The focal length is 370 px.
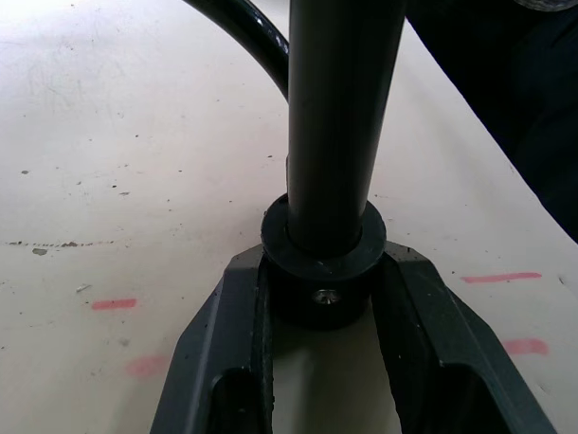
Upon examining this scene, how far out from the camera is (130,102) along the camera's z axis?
0.16 m

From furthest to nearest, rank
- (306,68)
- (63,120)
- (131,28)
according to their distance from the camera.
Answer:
1. (131,28)
2. (63,120)
3. (306,68)

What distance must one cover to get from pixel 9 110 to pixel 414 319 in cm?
17.7

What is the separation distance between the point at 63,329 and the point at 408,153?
0.13 meters

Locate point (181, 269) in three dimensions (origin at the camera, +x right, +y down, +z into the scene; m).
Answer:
(-0.030, 0.015, 0.105)

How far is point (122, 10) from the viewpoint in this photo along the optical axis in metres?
0.21

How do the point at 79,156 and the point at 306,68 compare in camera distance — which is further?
the point at 79,156

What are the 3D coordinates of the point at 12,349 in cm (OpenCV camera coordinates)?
(-6.8, 3.2, 9.0)

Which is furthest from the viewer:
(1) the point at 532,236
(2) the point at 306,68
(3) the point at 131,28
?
(3) the point at 131,28

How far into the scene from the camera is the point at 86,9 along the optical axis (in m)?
0.22

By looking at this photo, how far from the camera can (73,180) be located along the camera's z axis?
0.13 metres

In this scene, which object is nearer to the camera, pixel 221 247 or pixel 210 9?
pixel 210 9

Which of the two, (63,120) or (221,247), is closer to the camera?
(221,247)

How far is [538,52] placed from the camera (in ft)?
1.65

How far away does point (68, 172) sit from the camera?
0.13 m

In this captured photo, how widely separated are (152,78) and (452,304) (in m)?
0.16

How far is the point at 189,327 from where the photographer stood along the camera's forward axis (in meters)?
0.07

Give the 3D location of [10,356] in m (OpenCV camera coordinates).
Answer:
(-0.067, 0.034, 0.089)

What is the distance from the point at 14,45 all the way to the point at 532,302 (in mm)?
252

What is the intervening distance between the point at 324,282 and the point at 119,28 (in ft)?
0.65

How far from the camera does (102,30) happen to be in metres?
0.20

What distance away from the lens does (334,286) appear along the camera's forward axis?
7.8 cm

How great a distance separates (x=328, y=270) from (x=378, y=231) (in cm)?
1.6
